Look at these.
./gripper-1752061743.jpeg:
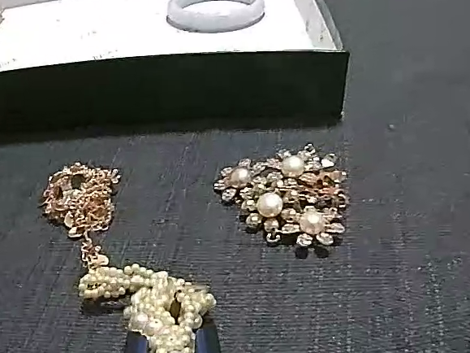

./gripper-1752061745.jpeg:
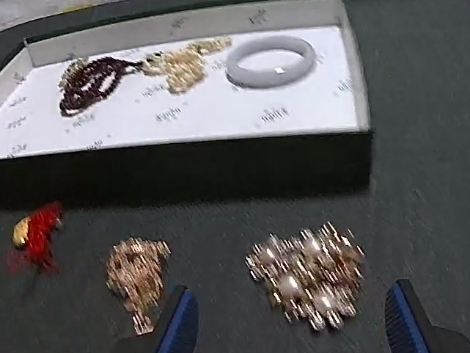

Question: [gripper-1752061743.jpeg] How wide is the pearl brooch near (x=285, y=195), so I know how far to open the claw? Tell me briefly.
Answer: Just about 42 millimetres.

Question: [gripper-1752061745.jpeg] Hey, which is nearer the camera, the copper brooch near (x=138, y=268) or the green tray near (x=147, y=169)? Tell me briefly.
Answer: The copper brooch.

